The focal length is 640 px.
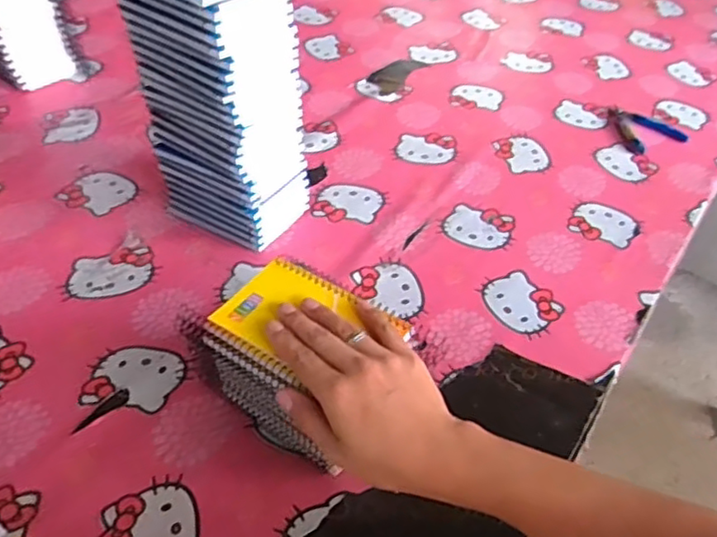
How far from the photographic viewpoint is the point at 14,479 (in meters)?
0.536

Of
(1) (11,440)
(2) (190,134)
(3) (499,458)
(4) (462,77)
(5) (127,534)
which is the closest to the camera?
(3) (499,458)

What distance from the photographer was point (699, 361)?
5.998ft

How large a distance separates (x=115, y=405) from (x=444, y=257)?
371 mm

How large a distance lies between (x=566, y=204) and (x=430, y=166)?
18.4 cm

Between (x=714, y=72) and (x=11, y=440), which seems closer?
(x=11, y=440)

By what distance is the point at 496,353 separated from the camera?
2.057 ft

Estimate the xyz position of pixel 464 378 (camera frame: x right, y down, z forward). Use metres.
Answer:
(0.103, 0.105, 0.605)

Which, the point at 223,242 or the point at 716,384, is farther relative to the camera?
the point at 716,384

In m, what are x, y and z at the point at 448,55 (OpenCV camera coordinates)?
(0.154, -0.359, 1.085)

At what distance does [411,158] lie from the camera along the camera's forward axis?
2.837ft

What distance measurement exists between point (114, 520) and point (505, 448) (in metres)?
0.311

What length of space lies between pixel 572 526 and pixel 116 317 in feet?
1.558

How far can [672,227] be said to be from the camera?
0.774m

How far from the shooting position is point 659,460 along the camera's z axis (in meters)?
1.497

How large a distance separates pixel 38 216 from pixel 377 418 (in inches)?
21.44

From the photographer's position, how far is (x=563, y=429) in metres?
0.561

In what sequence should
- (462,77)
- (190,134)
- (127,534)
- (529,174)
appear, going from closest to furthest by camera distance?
1. (127,534)
2. (190,134)
3. (529,174)
4. (462,77)

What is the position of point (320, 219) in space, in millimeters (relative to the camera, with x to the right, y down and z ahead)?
(-43, -59, 775)

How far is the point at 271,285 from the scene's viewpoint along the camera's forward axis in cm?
51.9

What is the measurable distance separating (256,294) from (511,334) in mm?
276

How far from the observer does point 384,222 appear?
2.521ft

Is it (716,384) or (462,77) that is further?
(716,384)
